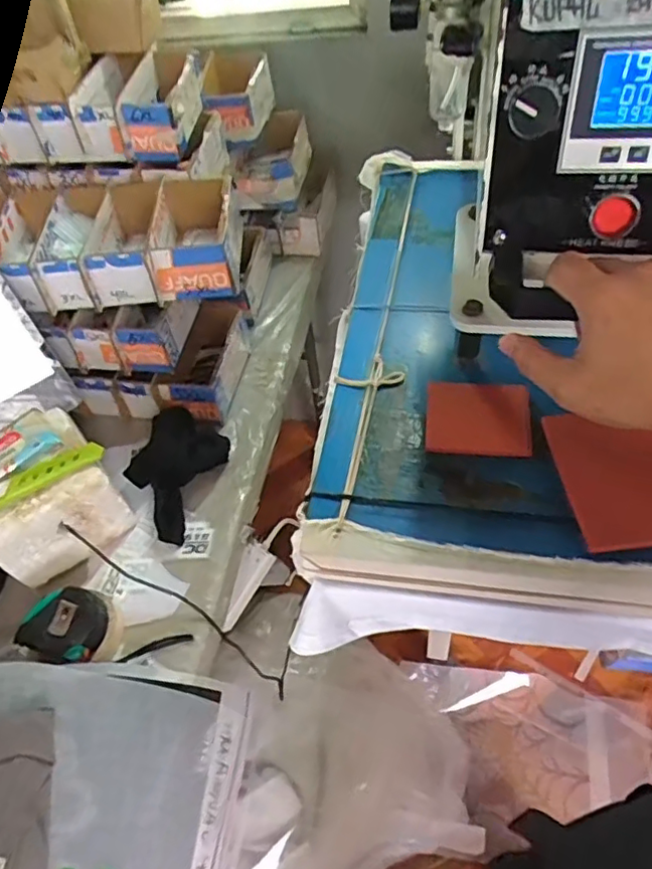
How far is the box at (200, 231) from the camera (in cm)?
75.6
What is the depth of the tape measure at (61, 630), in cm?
62.9
